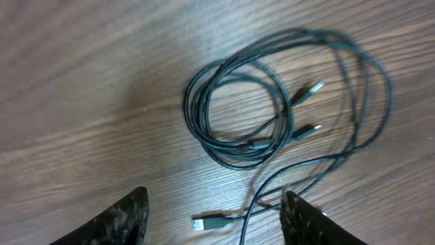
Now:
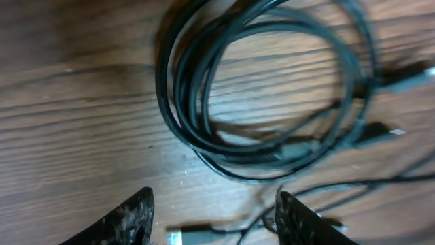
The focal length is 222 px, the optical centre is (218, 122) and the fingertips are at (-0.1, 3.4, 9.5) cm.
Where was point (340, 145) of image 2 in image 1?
[288, 139]
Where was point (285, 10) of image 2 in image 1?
[237, 73]
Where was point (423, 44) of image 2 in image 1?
[311, 80]
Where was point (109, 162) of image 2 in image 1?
[159, 162]
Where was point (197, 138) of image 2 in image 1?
[205, 138]
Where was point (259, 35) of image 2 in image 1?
[228, 85]
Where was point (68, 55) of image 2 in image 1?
[145, 102]
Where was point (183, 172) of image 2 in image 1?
[199, 167]
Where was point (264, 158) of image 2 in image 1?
[245, 149]
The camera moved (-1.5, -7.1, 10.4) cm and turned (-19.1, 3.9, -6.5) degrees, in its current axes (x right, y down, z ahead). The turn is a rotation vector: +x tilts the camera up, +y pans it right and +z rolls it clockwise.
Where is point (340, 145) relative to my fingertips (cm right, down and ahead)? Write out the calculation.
Match in image 1: (288, 139)
Lens distortion: small
Without the rotation = (288, 139) rotated by (19.1, -3.9, 6.5) degrees = (275, 71)
Shift in y = 71 - 145 = -74 px
Pixels from centre = 71 - 122 = -51 px
Depth = (focal length · move down - pixels from centre · move ahead) / shift = (222 · (-7.1) - (-51) · 10.4) / (-74) = (-1576.2 - (-530.4)) / (-74) = -1045.8 / (-74) = 14.1 cm
Right of the camera = (x - centre x) · depth / focal length = (340 - 218) · 14.1 / 222 = 7.7 cm
Down from the camera = (y - centre y) · depth / focal length = (145 - 122) · 14.1 / 222 = 1.5 cm
From the fingertips = (right, down, depth) - fingertips = (7.7, 1.5, 14.1) - (-0.1, 3.4, 9.5) = (7.8, -1.9, 4.6) cm
Is that point where the fingertips would close? no
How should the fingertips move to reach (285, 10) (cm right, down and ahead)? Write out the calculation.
Match in image 1: (237, 73)
Lens distortion: small
Without the rotation = (237, 73) rotated by (19.1, -3.9, 6.5) degrees = (234, -12)
Shift in x = 234 - 285 = -51 px
Pixels from centre = 234 - 218 = 16 px
Depth = (focal length · move right - pixels from centre · move ahead) / shift = (222 · (-1.5) - 16 · 10.4) / (-51) = (-333 - 166.4) / (-51) = -499.4 / (-51) = 9.8 cm
Right of the camera = (x - centre x) · depth / focal length = (285 - 218) · 9.8 / 222 = 3.0 cm
Down from the camera = (y - centre y) · depth / focal length = (10 - 122) · 9.8 / 222 = -4.9 cm
From the fingertips = (right, down, depth) - fingertips = (3.0, -4.9, 9.8) - (-0.1, 3.4, 9.5) = (3.1, -8.3, 0.3) cm
Is that point where the fingertips would close? no
